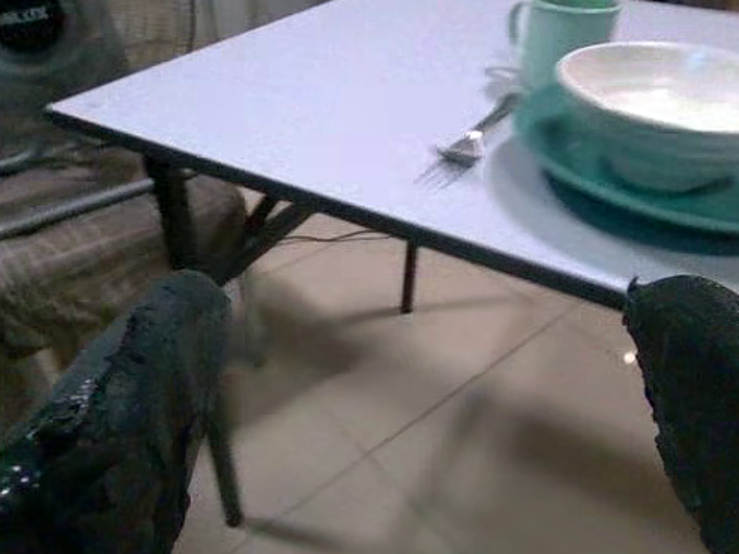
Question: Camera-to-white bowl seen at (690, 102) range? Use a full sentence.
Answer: The camera is 0.384 metres from the white bowl seen at (690, 102).

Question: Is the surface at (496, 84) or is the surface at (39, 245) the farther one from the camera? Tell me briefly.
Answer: It would be the surface at (39, 245).

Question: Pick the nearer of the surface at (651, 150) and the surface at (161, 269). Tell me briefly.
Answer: Closer: the surface at (651, 150)

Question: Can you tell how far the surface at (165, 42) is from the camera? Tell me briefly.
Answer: It's 0.893 metres away.

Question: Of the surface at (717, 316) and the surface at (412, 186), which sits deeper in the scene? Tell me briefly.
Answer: Probably the surface at (412, 186).

